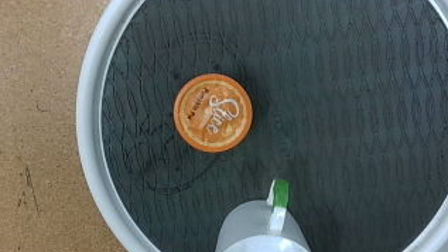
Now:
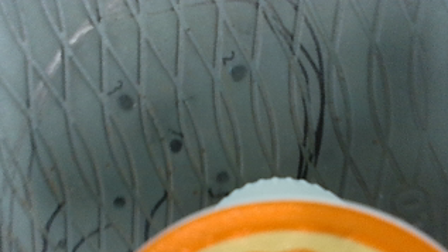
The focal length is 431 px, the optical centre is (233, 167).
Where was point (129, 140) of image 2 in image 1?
[176, 90]
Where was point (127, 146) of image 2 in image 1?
[175, 92]
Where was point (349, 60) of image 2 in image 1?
[254, 64]
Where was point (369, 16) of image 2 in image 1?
[260, 50]
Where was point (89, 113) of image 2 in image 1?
[162, 80]
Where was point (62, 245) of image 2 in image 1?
[147, 131]
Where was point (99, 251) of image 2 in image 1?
[161, 134]
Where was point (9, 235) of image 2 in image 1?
[127, 126]
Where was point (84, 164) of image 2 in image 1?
[158, 99]
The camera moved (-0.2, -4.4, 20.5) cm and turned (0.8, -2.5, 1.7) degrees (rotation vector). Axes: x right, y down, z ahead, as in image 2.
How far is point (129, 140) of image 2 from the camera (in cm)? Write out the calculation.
Match in image 1: (176, 90)
Lens distortion: small
Corrected for the turn = (176, 90) rotated by (-0.8, 2.5, -1.7) degrees = (193, 98)
Shift in x = 193 - 129 = 64 px
Pixels from centre = 193 - 233 = -40 px
Depth = (focal length × move right - pixels from centre × move ahead) / shift = (431 × (-0.2) - (-40) × 20.5) / 64 = (-86.2 - (-820)) / 64 = 733.8 / 64 = 11.5 cm
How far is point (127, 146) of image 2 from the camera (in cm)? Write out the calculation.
Match in image 1: (175, 92)
Lens distortion: small
Corrected for the turn = (175, 92) rotated by (-0.8, 2.5, -1.7) degrees = (192, 100)
Shift in x = 192 - 127 = 65 px
Pixels from centre = 192 - 233 = -41 px
Depth = (focal length × move right - pixels from centre × move ahead) / shift = (431 × (-0.2) - (-41) × 20.5) / 65 = (-86.2 - (-840.5)) / 65 = 754.3 / 65 = 11.6 cm
